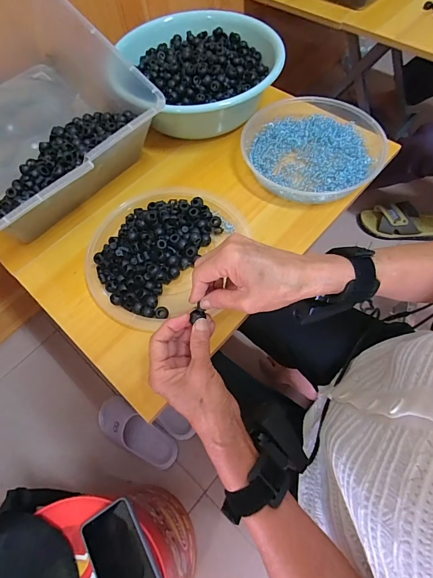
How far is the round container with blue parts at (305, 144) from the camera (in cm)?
56.6
